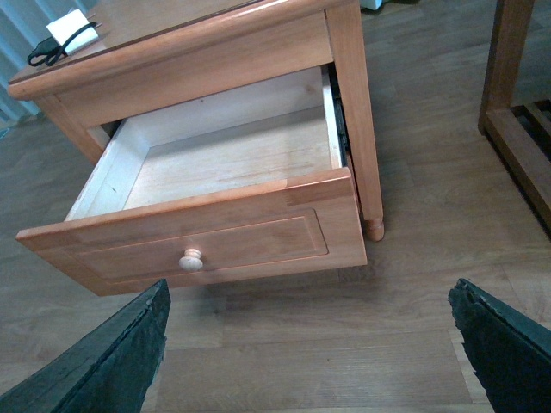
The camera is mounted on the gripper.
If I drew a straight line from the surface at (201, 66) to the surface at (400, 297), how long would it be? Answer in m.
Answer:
0.499 meters
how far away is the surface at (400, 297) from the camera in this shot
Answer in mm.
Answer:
615 millimeters
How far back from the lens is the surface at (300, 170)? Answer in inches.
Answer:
18.3 inches
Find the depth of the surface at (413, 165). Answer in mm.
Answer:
802 millimeters
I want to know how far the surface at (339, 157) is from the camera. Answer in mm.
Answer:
364 millimeters
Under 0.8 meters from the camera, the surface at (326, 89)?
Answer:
yes
